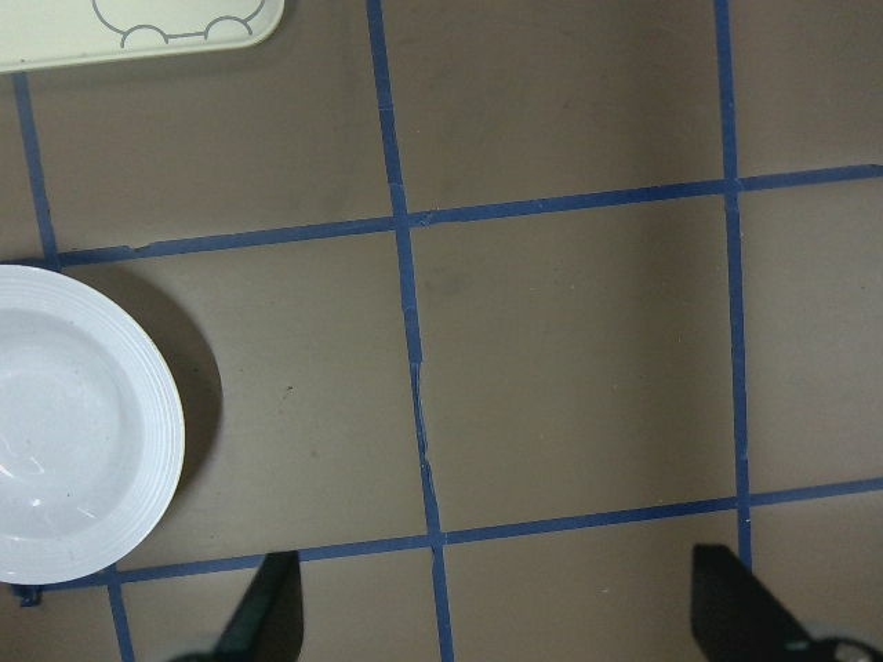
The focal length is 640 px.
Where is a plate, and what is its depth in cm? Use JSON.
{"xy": [90, 403], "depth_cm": 45.9}
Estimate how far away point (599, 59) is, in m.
0.444
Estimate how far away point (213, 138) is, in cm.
44.1
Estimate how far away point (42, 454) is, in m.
0.462
